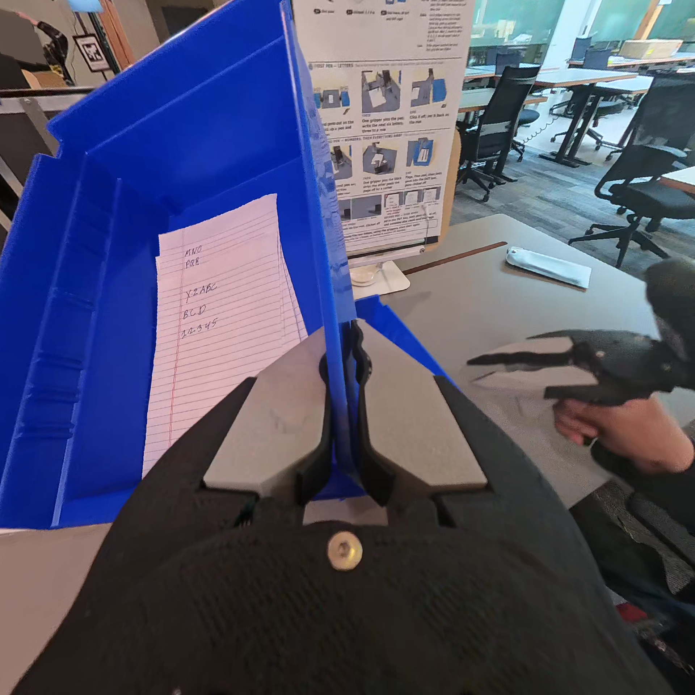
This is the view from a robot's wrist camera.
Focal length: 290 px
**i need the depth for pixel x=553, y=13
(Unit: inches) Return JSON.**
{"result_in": 192.3}

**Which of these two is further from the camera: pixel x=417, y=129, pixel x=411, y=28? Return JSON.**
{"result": "pixel x=417, y=129"}

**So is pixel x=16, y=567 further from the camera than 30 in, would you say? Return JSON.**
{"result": false}

